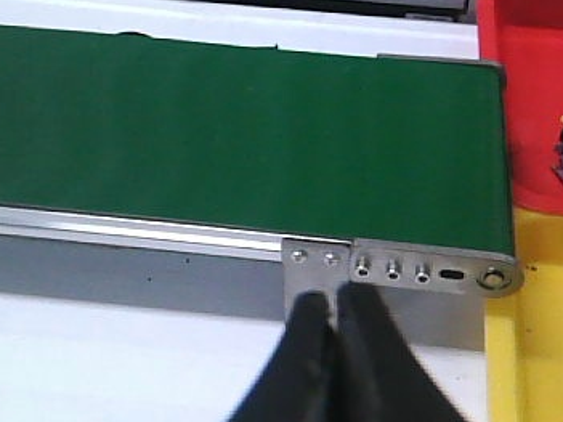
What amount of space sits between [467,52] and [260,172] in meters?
0.261

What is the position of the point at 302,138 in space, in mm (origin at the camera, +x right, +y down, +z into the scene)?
(11, -39, 425)

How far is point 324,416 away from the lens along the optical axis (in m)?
0.083

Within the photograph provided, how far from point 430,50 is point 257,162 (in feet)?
0.796

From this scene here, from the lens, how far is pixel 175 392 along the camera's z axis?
1.324 ft

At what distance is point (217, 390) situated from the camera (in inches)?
15.88

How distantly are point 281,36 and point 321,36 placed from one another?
0.032 m

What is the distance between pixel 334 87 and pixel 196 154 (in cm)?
9.4

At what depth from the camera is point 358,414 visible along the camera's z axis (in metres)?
0.085

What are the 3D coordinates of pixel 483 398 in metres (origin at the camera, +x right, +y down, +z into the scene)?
(0.099, 0.092, 0.395)

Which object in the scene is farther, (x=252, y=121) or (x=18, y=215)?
(x=252, y=121)

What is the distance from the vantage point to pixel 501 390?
370 millimetres

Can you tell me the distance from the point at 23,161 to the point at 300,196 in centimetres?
14.6

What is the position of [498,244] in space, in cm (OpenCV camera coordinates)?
(10.2, 1.6, 36.9)

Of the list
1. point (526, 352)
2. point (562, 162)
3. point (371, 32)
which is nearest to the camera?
point (526, 352)

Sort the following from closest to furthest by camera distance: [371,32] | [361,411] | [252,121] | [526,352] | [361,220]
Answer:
[361,411] → [361,220] → [526,352] → [252,121] → [371,32]

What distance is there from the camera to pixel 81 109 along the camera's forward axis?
445 mm

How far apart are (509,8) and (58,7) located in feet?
1.190

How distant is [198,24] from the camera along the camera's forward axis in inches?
24.61

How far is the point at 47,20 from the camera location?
0.632m

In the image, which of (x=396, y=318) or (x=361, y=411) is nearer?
(x=361, y=411)

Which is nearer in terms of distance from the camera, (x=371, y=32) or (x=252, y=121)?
(x=252, y=121)

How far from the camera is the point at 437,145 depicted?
0.418m
